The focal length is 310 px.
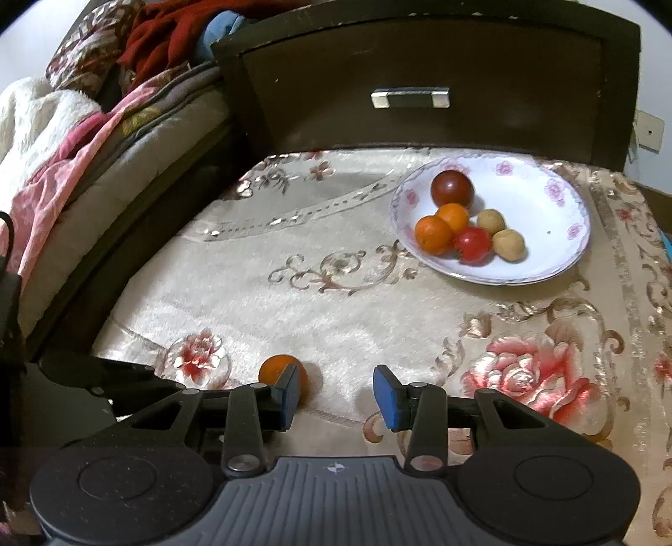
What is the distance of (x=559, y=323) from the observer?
0.181m

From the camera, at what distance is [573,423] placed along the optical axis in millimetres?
138

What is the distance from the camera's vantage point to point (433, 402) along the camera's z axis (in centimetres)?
8.2

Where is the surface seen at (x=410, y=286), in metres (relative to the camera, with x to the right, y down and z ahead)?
(0.058, -0.008, 0.242)

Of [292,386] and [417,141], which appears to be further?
[417,141]

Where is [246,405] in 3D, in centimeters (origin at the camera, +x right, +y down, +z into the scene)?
(-2.5, 3.0, 7.9)

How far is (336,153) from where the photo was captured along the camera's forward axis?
15.25 inches

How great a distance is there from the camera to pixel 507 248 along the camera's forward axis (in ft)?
0.682

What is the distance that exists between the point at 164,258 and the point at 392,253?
26.8 cm

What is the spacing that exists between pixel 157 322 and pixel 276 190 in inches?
8.70

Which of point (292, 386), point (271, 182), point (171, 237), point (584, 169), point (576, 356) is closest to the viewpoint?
point (292, 386)

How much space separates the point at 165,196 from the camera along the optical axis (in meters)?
0.354

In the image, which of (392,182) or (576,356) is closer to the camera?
(576,356)

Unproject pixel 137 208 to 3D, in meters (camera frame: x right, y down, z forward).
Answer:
(-0.251, -0.110, 0.320)

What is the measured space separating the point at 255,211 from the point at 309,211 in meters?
0.078

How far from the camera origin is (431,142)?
331mm

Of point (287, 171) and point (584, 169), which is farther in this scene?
point (287, 171)

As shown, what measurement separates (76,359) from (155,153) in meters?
0.290

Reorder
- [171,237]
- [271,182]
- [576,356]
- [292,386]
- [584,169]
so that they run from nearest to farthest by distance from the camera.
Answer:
[292,386], [576,356], [584,169], [171,237], [271,182]

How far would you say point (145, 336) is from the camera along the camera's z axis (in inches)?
10.90

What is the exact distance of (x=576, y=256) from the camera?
0.559ft

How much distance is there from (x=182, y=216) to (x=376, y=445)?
1.213ft

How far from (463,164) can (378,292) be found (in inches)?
6.69
